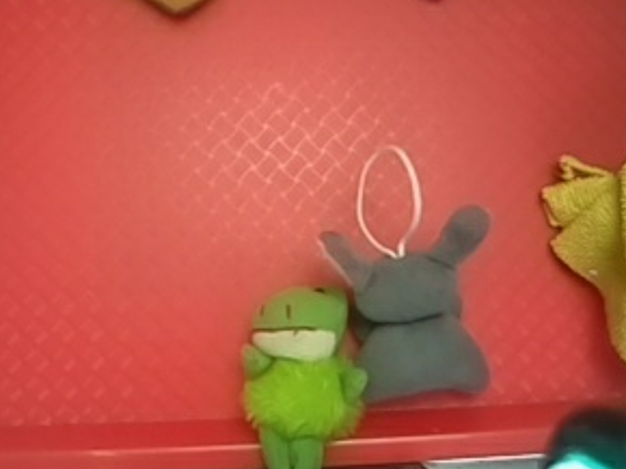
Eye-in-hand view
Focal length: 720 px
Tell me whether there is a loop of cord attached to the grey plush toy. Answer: Yes, there is.
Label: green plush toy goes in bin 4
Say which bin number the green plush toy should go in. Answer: The green plush toy should go in bin 4.
What's the distance to the bunny at x=413, y=314 from the camera position? No need to be exact. Answer: 11 inches.
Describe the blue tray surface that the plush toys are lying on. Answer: The surface under the plush toys is red, not blue.
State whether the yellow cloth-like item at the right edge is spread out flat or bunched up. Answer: The yellow cloth-like item is bunched up.
The bunny at x=413, y=314 to the point at x=469, y=132, how far? No need to be exact. Answer: 4 inches.
Find the real distance, not the image one, between the point at x=417, y=344 and the point at x=67, y=251. No need to be exact. Answer: 6 inches.
How far away from the viewer does the point at x=83, y=24 sit? No need to be exact. Answer: 12 inches.
